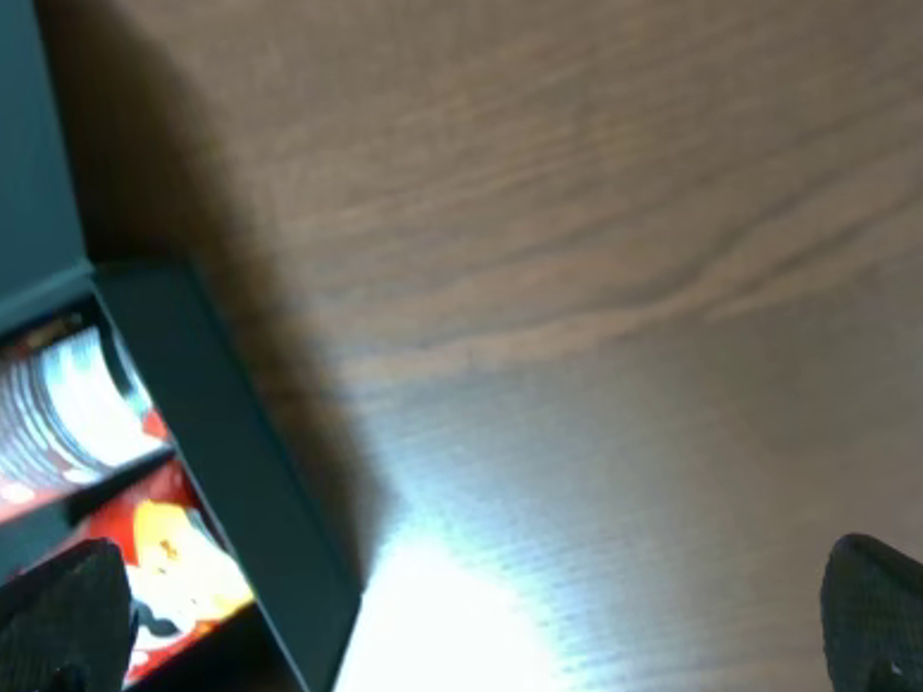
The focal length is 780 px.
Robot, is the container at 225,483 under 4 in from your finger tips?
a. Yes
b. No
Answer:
b.
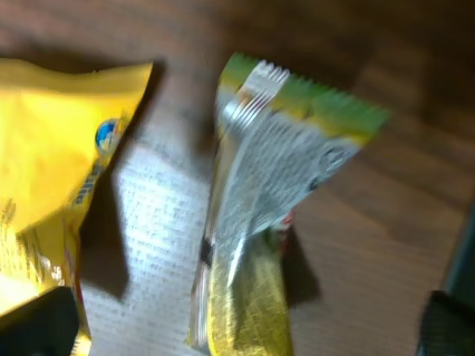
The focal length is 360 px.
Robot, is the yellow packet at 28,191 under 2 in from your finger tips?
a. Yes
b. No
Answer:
b.
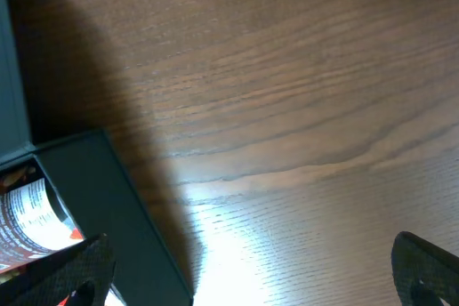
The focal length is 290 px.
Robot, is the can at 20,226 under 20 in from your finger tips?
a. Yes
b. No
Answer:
a.
